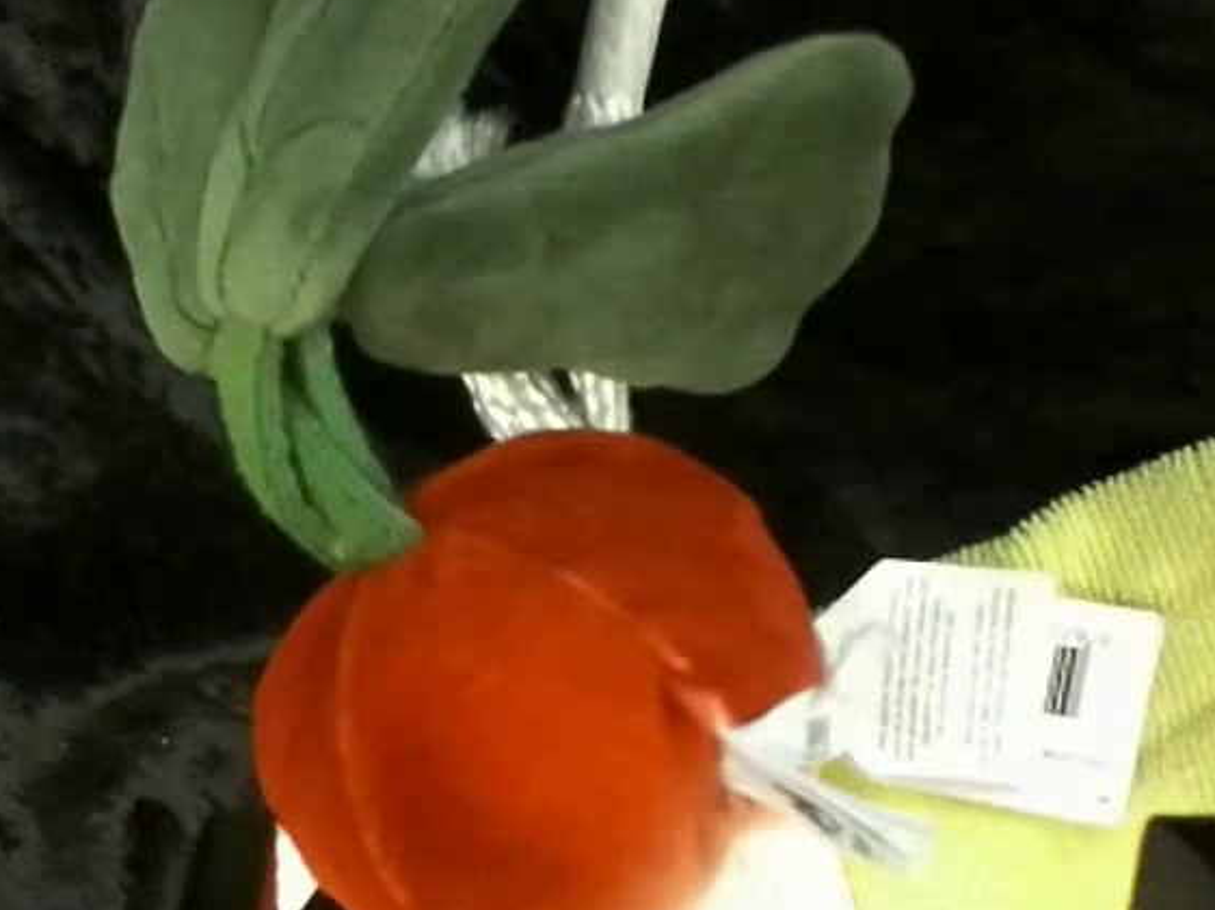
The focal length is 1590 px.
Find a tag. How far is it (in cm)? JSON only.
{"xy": [937, 625], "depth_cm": 24.0}
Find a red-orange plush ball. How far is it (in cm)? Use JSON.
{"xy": [515, 675], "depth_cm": 18.7}
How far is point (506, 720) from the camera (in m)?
0.187
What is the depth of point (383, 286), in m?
0.208
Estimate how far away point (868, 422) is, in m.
0.258
